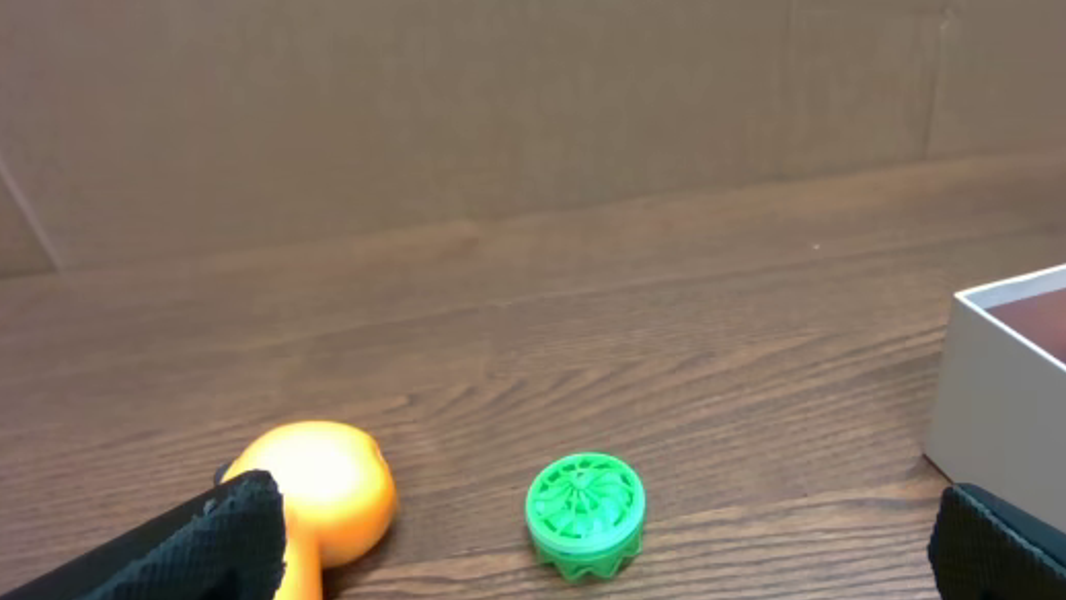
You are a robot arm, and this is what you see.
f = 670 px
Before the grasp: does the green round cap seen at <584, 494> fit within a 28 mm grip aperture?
nope
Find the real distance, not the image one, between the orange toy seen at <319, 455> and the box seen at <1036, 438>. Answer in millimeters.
280 mm
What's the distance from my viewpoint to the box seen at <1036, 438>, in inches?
9.8 in
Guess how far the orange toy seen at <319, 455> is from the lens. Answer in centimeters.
27.2 cm
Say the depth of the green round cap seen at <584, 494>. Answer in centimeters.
28.4 cm
